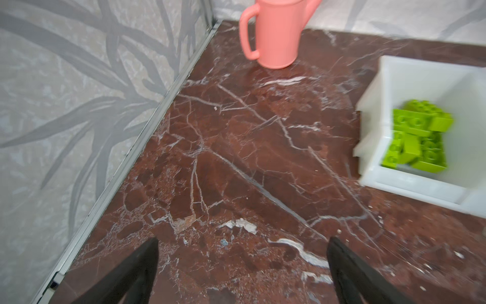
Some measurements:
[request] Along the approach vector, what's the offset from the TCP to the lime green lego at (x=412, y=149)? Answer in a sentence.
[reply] The lime green lego at (x=412, y=149) lies ahead of the gripper tips, along the gripper axis, by 0.149 m.
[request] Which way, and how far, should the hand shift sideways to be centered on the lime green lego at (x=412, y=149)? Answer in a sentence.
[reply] The side offset from the fingertips to the lime green lego at (x=412, y=149) works out to 0.241 m to the right.
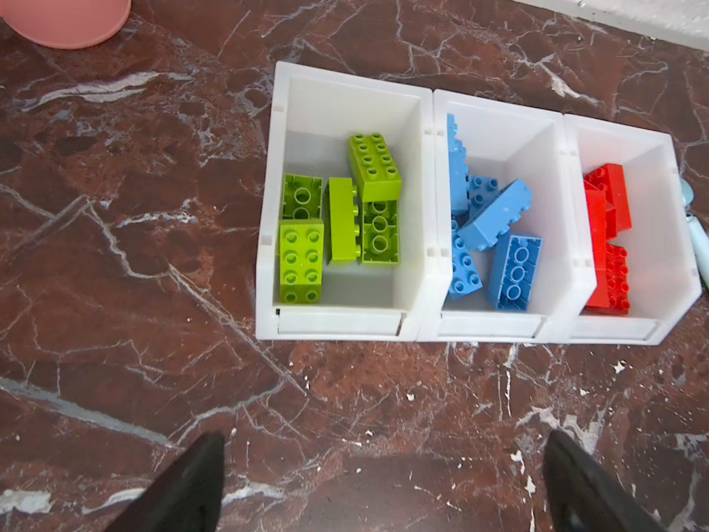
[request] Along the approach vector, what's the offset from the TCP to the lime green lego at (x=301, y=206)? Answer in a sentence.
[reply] The lime green lego at (x=301, y=206) lies ahead of the gripper tips, along the gripper axis, by 0.236 m.
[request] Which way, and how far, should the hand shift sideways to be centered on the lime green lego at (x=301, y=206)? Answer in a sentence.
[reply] The side offset from the fingertips to the lime green lego at (x=301, y=206) works out to 0.063 m to the left.
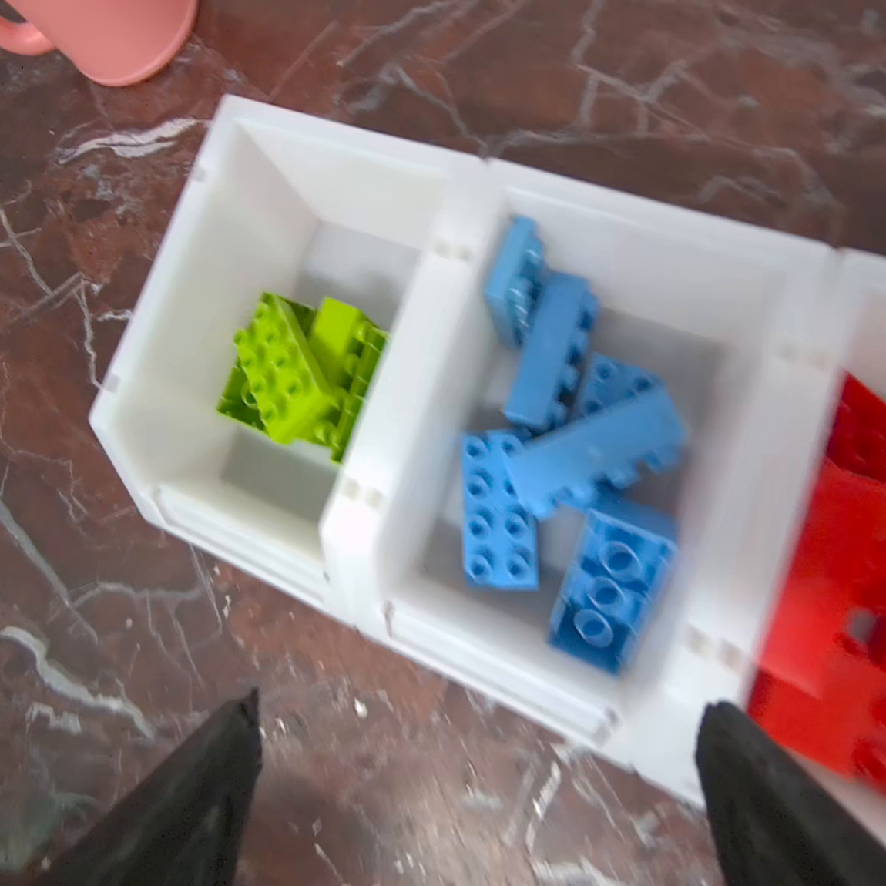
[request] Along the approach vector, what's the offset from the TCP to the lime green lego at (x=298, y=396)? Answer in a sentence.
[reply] The lime green lego at (x=298, y=396) lies ahead of the gripper tips, along the gripper axis, by 0.146 m.
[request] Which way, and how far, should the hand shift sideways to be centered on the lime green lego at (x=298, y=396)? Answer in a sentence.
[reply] The side offset from the fingertips to the lime green lego at (x=298, y=396) works out to 0.072 m to the left.
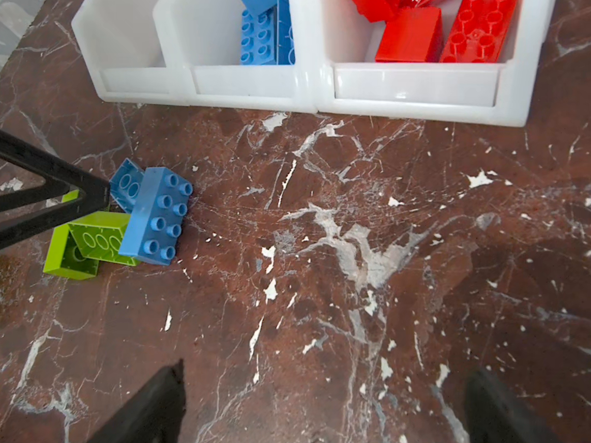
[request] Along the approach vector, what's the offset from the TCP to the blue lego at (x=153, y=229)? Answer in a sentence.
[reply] The blue lego at (x=153, y=229) lies ahead of the gripper tips, along the gripper axis, by 0.150 m.
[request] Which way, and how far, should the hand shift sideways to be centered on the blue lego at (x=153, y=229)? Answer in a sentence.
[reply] The side offset from the fingertips to the blue lego at (x=153, y=229) works out to 0.115 m to the left.
